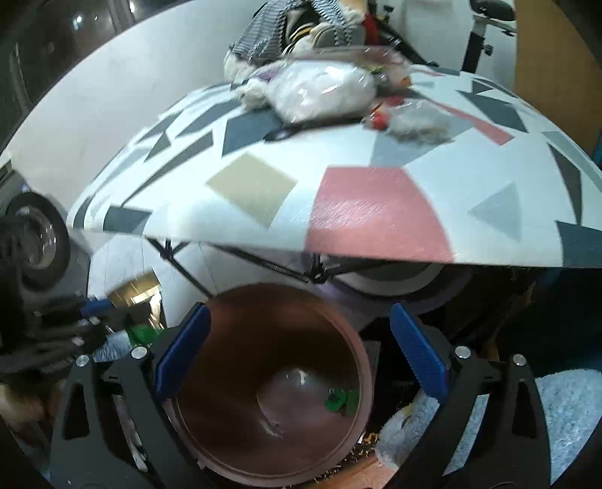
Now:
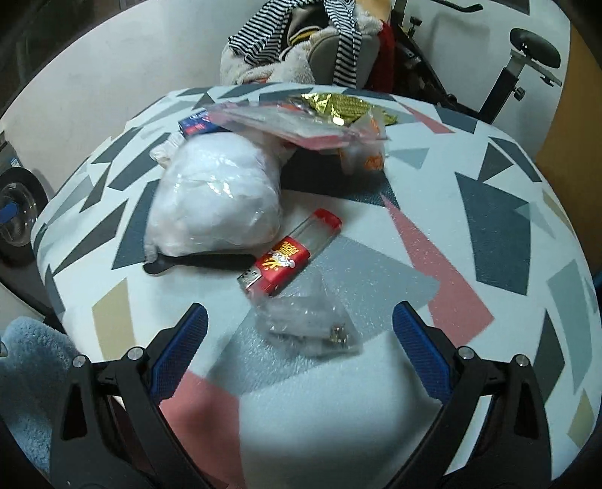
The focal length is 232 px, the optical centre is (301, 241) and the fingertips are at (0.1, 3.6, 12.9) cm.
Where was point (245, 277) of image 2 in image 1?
[365, 118]
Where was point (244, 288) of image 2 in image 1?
[368, 124]
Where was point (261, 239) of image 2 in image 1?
[368, 99]
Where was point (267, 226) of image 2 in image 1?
[371, 91]
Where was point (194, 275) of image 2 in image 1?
[321, 131]
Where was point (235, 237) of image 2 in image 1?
[355, 95]
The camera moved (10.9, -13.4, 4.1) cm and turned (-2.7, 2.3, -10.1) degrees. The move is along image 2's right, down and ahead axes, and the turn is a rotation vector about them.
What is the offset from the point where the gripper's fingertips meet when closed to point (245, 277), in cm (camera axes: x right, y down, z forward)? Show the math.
Match in image 1: (365, 118)
Lens distortion: too large to triangulate
Estimated depth ~ 14.5 cm
Right of the camera = (x - centre x) * depth / focal length = (245 - 301) * 14.5 / 232 = -3.5 cm
Down from the camera = (y - centre y) * depth / focal length = (277 - 241) * 14.5 / 232 = 2.2 cm
Offset = (right, down, depth) - fingertips = (-3.5, 2.2, 14.5) - (0.1, 3.6, 12.9) = (-3.6, -1.4, 1.6) cm
Between the fingers? no
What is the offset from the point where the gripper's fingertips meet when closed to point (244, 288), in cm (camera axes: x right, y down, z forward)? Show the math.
Match in image 1: (368, 124)
Lens distortion: too large to triangulate
Estimated depth ~ 14.3 cm
Right of the camera = (x - centre x) * depth / focal length = (244 - 301) * 14.3 / 232 = -3.5 cm
Down from the camera = (y - centre y) * depth / focal length = (288 - 241) * 14.3 / 232 = 2.9 cm
Offset = (right, down, depth) - fingertips = (-3.5, 2.9, 14.3) - (0.1, 3.6, 12.9) = (-3.6, -0.7, 1.4) cm
Between the fingers? no
